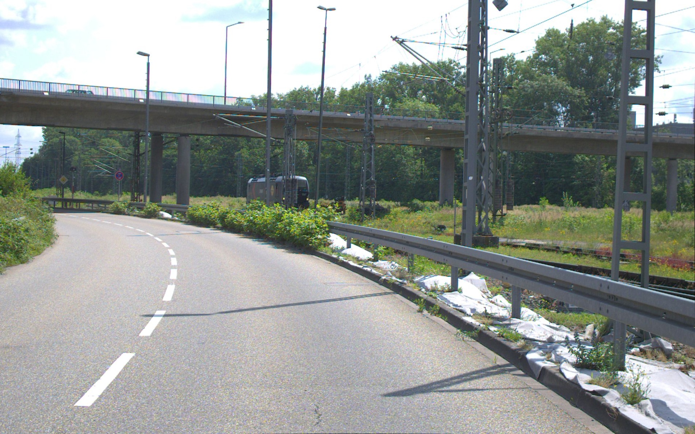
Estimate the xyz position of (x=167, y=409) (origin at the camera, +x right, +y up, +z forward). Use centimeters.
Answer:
(-125, -137, 869)

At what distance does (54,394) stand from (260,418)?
188 cm

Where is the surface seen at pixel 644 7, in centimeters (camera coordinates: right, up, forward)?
(317, 216, 1314)

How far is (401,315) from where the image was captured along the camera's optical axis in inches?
611

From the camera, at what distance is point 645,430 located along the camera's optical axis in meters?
7.56

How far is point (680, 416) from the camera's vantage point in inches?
312

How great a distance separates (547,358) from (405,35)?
34.8 metres

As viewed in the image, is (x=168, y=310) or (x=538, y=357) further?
(x=168, y=310)

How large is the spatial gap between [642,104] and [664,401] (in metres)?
5.37

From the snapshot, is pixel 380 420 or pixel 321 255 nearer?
pixel 380 420

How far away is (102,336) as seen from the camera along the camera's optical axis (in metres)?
13.3

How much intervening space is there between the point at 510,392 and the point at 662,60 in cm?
516

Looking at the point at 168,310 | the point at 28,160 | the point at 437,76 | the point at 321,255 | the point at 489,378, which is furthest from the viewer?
the point at 28,160

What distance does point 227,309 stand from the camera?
1616 centimetres

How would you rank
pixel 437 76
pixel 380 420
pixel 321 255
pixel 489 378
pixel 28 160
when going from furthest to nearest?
pixel 28 160
pixel 437 76
pixel 321 255
pixel 489 378
pixel 380 420

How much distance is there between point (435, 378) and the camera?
1029cm

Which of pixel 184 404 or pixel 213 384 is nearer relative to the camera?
pixel 184 404

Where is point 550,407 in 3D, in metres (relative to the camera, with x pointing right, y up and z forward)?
(1.47, -1.39, 8.88)

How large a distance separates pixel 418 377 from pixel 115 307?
7.09 m

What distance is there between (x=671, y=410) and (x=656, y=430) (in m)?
0.67

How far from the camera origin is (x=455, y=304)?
51.9 feet

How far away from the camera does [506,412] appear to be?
8691mm

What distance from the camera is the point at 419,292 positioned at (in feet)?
60.1
